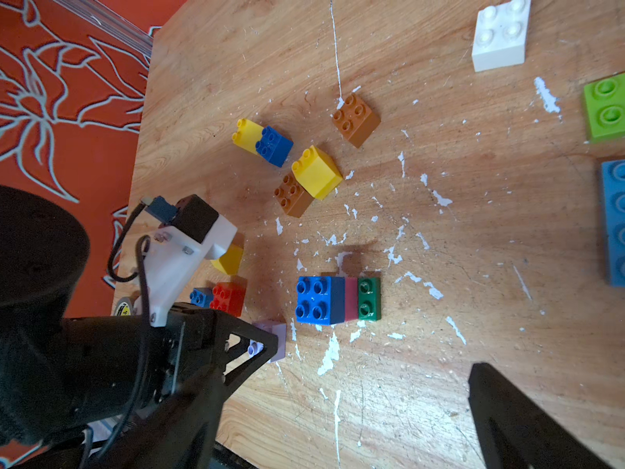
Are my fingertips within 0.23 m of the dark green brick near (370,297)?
Yes
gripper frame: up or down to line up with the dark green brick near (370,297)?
Down
